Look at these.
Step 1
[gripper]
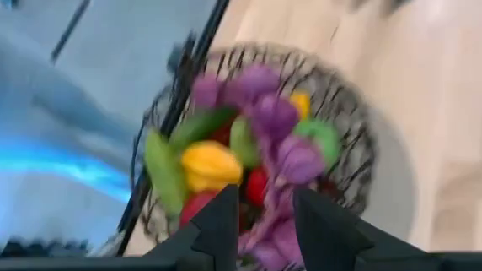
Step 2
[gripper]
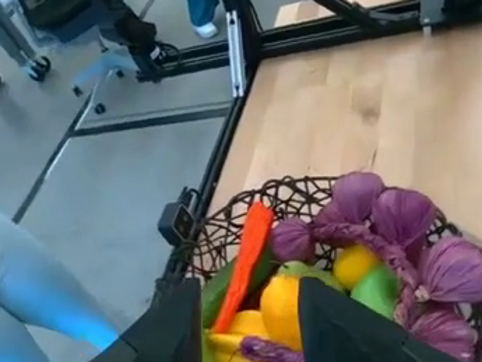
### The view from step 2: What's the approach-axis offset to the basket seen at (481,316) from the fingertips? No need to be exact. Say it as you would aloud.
One hundred ninety millimetres.

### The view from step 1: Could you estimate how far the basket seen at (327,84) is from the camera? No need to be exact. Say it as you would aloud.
Four hundred sixty-nine millimetres.

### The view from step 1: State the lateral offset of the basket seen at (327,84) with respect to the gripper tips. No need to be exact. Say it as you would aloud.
Right one hundred thirty-six millimetres.

